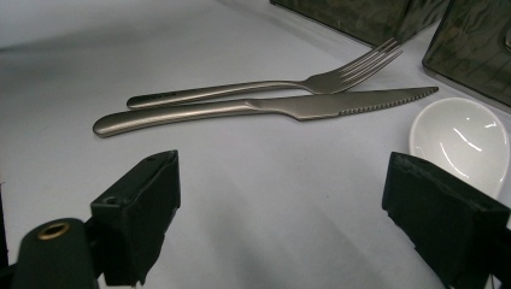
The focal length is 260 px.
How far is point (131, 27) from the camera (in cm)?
27.7
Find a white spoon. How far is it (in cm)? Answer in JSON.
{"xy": [458, 135], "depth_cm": 13.0}
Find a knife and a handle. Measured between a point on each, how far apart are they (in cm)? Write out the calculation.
Knife: at (307, 107), depth ~ 16.8 cm
Handle: at (124, 122), depth ~ 17.6 cm
Offset in the image plane ~ 12.2 cm
Depth offset = 17.6 - 16.8 = 0.8 cm
Total distance = sqrt(offset in the image plane**2 + depth offset**2) = sqrt(12.2**2 + 0.8**2) = 12.2 cm
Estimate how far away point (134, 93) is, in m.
0.202
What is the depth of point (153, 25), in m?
0.273
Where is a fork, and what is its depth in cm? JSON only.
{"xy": [333, 81], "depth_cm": 18.2}
